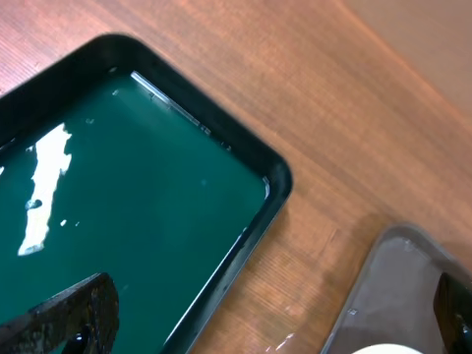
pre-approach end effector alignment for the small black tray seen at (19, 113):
left 0.170 meters, then up 0.019 meters
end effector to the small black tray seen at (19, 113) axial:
0.135 meters
